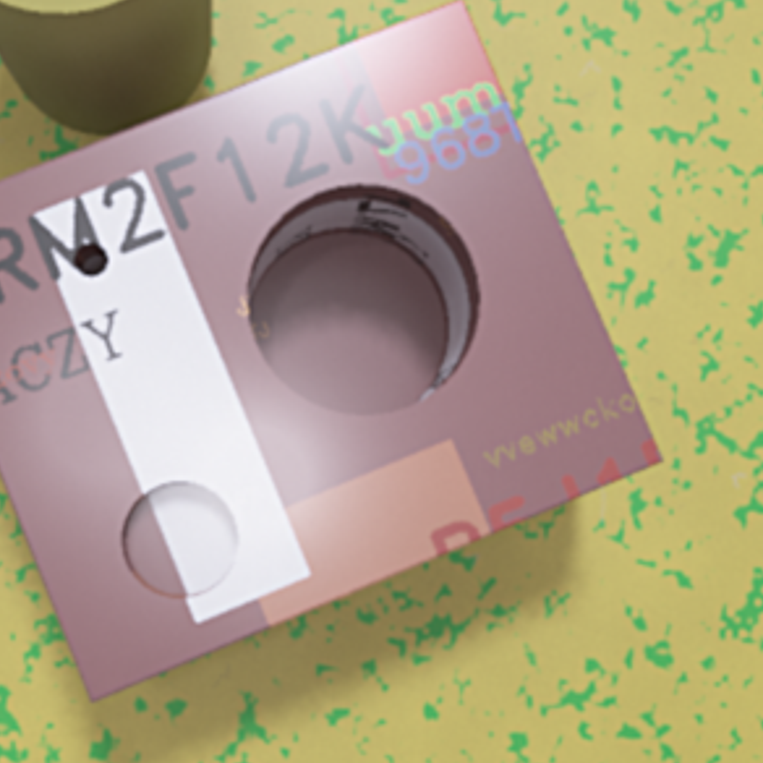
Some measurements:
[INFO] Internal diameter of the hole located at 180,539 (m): 0.02
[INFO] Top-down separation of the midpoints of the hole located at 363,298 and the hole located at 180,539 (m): 0.05
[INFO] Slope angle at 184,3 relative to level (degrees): 89
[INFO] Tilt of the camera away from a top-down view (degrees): 9
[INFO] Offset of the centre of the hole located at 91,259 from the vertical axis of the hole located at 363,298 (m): 0.05
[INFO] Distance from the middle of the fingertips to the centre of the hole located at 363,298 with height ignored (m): 0.05
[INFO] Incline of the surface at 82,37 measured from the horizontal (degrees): 90
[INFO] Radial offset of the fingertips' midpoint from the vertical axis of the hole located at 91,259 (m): 0.06
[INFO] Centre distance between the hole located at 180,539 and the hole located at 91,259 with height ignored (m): 0.05
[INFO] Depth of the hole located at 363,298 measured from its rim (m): 0.04
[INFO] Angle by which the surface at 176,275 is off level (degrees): 0
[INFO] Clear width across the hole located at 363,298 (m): 0.04
